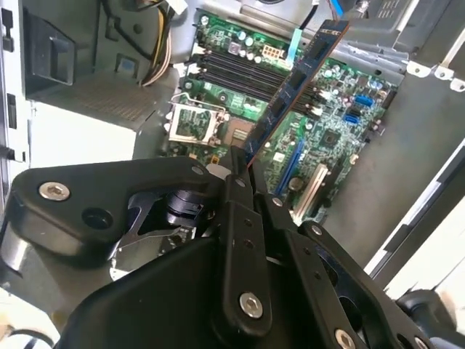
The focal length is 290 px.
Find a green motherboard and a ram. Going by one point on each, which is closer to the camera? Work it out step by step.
Green motherboard: pixel (342, 109), depth ≈ 34.9 cm
Ram: pixel (293, 83), depth ≈ 14.3 cm
Comparison: 14.3 < 34.9
Closer: ram
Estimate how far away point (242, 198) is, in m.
0.111
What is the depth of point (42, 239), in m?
0.064
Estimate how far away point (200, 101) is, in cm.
34.6
